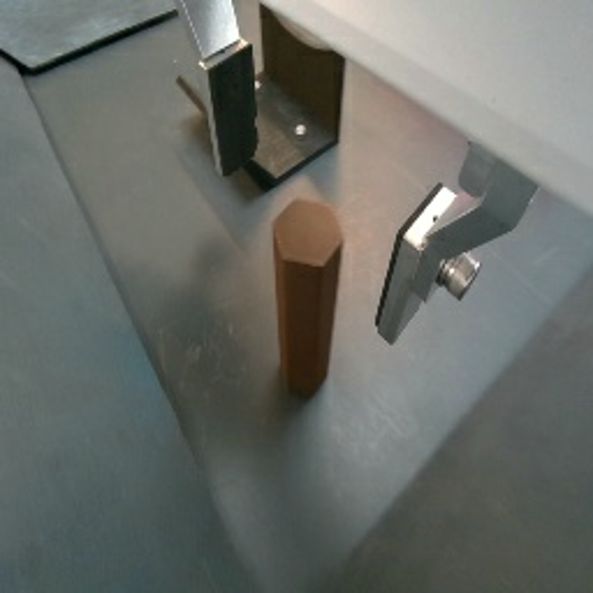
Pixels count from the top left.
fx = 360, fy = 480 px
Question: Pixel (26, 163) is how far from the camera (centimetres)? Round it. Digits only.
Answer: 30

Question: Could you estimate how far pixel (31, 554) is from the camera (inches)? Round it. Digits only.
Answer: 5

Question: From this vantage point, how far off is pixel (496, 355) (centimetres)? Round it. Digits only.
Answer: 24

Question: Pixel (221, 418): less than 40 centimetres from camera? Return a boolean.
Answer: True

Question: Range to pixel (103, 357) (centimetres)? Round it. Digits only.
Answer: 21

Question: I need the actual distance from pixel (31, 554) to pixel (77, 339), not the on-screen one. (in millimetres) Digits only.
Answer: 97

